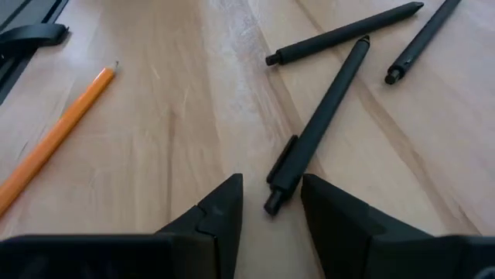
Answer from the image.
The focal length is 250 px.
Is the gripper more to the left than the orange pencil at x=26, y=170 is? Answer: No
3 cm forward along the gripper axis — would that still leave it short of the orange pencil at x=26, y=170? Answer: No
